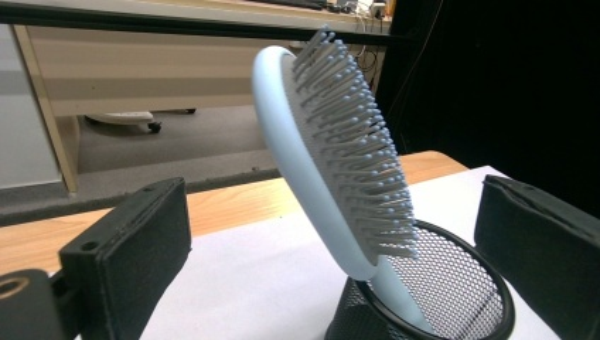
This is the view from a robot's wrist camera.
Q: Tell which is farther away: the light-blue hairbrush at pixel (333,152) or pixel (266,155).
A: pixel (266,155)
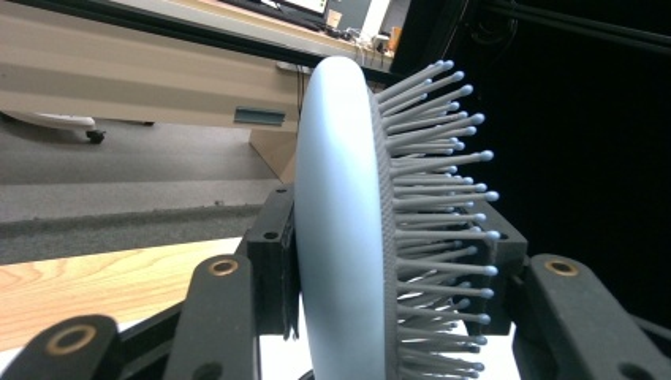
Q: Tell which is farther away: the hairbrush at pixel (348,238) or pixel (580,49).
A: pixel (580,49)
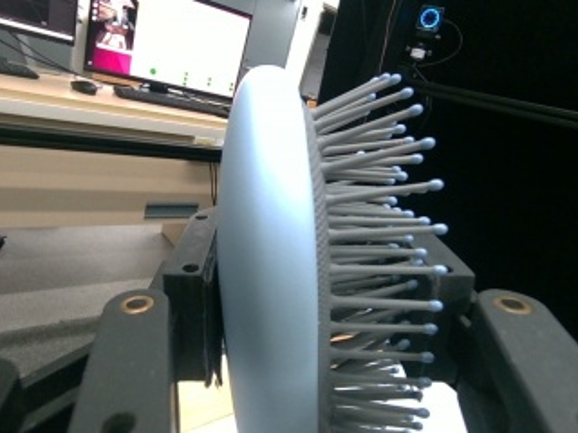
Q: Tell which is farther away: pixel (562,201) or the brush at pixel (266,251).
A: pixel (562,201)
